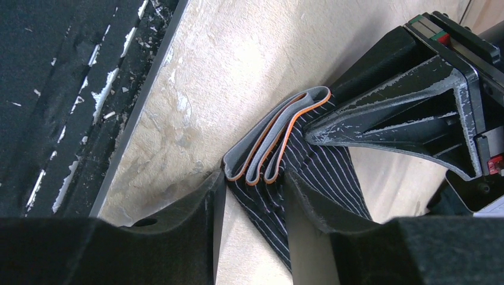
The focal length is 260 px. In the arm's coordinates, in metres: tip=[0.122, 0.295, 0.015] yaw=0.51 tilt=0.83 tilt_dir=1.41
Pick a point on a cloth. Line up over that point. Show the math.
Cloth: pixel (258, 160)
Where the gripper would land: (254, 173)
Error right in the picture ~ 0.005 m
Error up in the picture ~ 0.006 m
Picture right, in the arm's axes = (cos(yaw), sin(yaw)) = (cos(0.51), sin(0.51)) = (0.873, 0.488)
Picture up, in the arm's axes = (-sin(yaw), cos(yaw)) = (-0.488, 0.873)
Move = error right * picture right + error up * picture up = 0.005 * (0.873, 0.488) + 0.006 * (-0.488, 0.873) = (0.001, 0.008) m
New position = tip + move = (0.122, 0.295) + (0.001, 0.008) = (0.123, 0.303) m
Distance to move = sqrt(0.001**2 + 0.008**2) = 0.008 m
Lined up before moving (within 0.02 m)? 0.008 < 0.02, so yes
